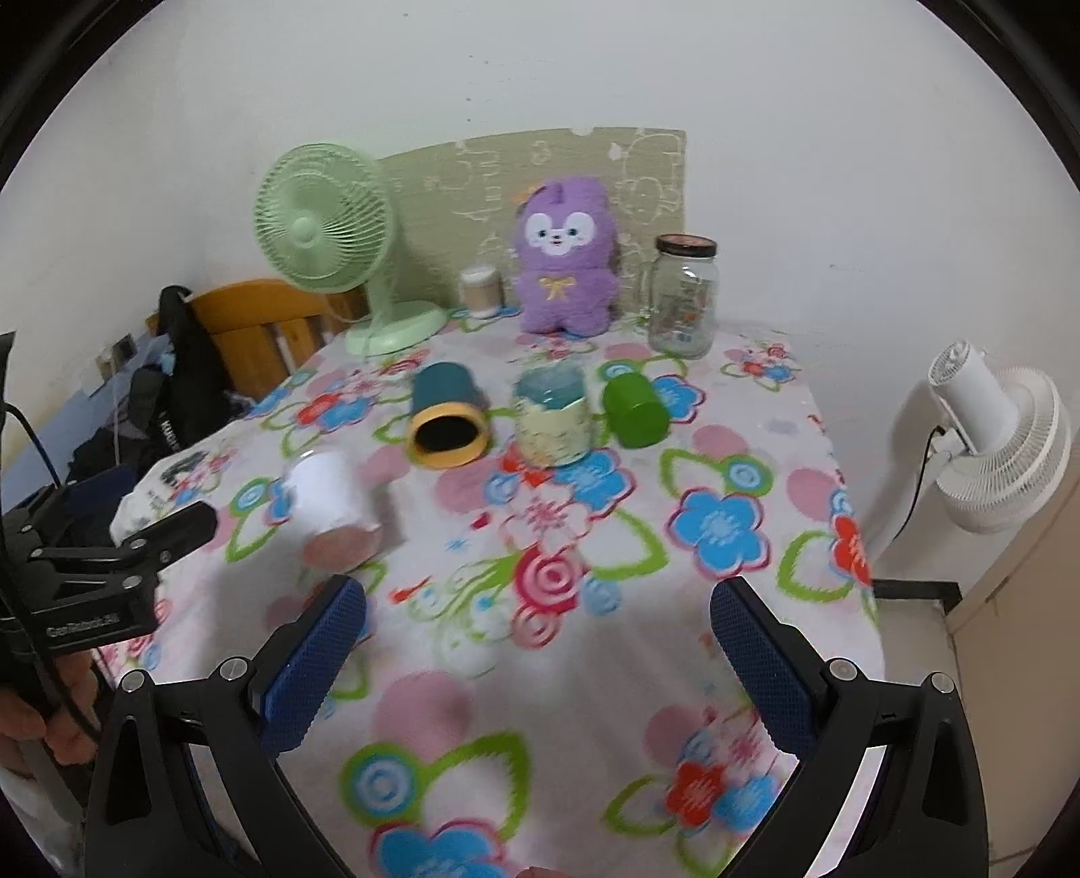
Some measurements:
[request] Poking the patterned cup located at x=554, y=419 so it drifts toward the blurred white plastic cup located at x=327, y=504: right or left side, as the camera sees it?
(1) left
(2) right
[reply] 2
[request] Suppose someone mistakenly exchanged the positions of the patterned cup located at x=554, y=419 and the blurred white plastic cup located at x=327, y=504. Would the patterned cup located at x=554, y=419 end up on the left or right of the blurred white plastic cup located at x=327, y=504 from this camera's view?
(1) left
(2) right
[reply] 1
